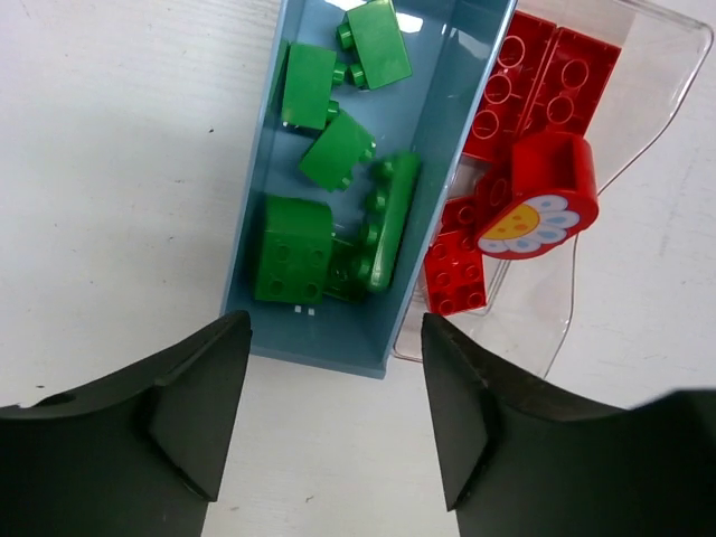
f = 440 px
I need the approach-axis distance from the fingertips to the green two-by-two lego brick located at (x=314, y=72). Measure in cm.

Around 9.7 cm.

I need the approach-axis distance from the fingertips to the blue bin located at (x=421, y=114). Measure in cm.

Around 11.6 cm.

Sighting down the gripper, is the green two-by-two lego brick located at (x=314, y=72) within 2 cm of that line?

No.

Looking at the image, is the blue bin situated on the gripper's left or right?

Right.

